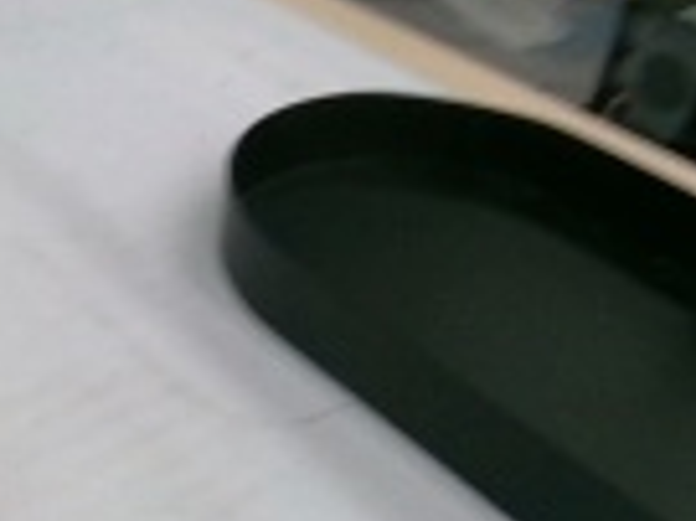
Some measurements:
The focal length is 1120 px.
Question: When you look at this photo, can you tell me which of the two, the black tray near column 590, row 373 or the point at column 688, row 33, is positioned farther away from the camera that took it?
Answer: The point at column 688, row 33

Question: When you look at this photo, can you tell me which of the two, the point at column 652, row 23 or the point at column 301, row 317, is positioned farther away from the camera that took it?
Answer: The point at column 652, row 23

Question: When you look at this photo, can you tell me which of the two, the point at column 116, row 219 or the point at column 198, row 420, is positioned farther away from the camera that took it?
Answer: The point at column 116, row 219

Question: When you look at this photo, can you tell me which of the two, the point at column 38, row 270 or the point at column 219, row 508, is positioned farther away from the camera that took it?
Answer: The point at column 38, row 270

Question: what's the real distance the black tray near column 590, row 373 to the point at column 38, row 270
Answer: 177 mm

